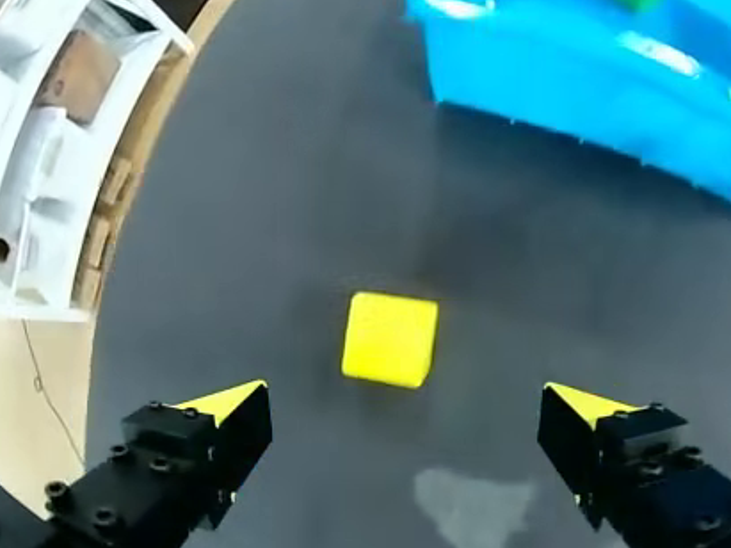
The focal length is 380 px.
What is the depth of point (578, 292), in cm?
15.5
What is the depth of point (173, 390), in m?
0.172
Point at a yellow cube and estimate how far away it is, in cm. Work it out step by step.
Location: (388, 349)
Edges: (345, 333), (433, 346)
Span in the image = √((433 - 345)² + (346 - 333)²) = 89 px
Real span ≈ 3.2 cm
Depth = focal length · real span / span in the image = 380 · 3.2 / 89 = 13.7 cm
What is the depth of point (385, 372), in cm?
13.1
